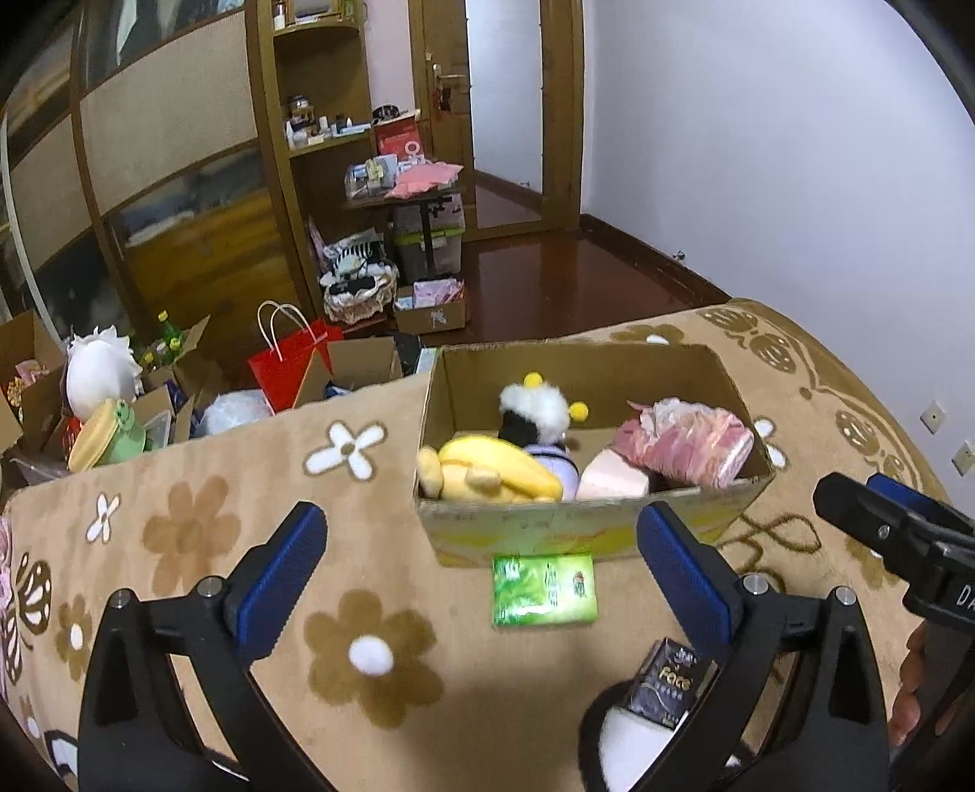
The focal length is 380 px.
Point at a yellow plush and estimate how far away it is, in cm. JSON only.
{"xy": [475, 468], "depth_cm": 19.8}
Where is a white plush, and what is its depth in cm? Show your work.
Pixel: (543, 403)
Edge pixels: (512, 384), (565, 431)
Span in pixels = √((565 − 512)² + (431 − 384)²) = 71 px
Real span ≈ 5.7 cm
Distance = focal length × real span ÷ span in pixels = 380 × 5.7 ÷ 71 = 30.5 cm
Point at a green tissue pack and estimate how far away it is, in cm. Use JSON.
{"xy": [540, 590], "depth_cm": 23.3}
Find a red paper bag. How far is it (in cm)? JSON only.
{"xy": [279, 367], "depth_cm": 73.9}
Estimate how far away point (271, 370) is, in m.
0.735
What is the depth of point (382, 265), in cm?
123.4
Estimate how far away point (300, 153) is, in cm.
84.3
